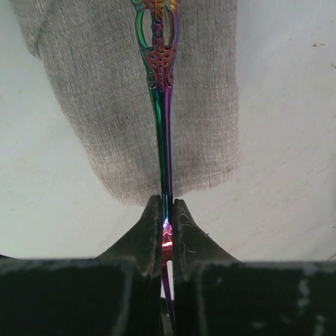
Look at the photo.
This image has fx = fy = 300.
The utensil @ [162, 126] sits 5.0in from the camera.
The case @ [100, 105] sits 5.0in from the camera.
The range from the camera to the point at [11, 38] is 4.7in.
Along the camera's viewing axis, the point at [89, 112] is 5.0in out.
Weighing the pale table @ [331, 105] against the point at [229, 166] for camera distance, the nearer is the point at [229, 166].
